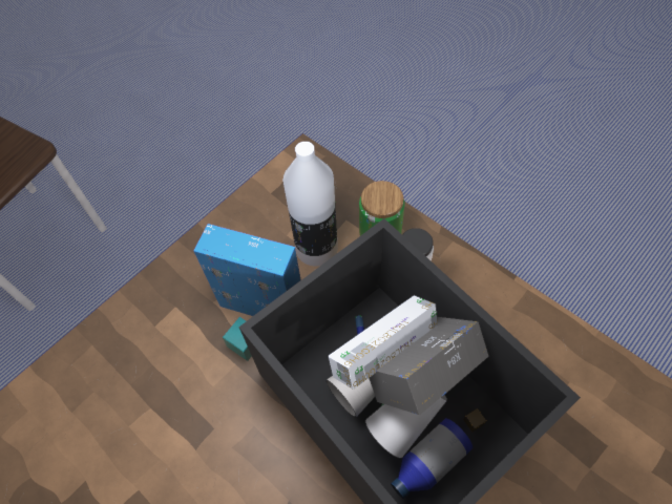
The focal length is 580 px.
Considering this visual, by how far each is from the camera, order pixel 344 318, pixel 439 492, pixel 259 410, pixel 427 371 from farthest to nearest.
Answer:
pixel 344 318
pixel 259 410
pixel 439 492
pixel 427 371

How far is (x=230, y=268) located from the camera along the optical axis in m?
0.972

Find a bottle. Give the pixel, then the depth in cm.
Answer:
(432, 458), 92.5 cm

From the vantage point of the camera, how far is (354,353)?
2.746ft

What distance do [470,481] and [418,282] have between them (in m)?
0.337

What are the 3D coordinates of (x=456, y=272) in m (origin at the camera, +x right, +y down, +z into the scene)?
(0.240, 0.041, 1.168)

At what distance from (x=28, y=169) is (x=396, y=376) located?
1.471m

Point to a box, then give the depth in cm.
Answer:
(429, 365), 82.9 cm

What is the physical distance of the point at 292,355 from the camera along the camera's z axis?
108.2 centimetres

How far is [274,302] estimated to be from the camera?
903mm

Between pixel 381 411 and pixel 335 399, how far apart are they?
0.460 feet

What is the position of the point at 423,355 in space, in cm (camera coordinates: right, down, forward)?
(12.7, 15.0, 84.8)

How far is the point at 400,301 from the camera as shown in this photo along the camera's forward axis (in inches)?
43.66

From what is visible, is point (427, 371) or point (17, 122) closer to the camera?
point (427, 371)

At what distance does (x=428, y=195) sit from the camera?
223.5cm

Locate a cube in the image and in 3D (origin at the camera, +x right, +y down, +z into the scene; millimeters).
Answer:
(475, 420), at (236, 285, 990)

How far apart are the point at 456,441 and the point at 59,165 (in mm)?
1545

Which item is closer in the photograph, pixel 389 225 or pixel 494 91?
pixel 389 225

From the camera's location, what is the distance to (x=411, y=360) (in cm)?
84.5

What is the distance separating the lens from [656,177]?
2.240m
